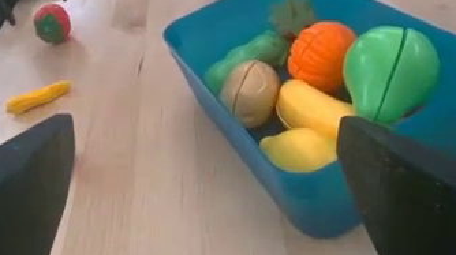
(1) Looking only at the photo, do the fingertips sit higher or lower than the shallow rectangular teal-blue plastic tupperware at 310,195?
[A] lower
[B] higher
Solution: [B] higher
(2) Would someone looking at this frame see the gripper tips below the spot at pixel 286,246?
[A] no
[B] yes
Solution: [A] no
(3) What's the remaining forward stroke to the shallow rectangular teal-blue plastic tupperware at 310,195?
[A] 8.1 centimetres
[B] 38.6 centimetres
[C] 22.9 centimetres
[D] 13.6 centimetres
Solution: [A] 8.1 centimetres
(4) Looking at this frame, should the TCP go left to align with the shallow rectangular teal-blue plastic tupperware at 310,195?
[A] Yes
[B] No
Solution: [B] No
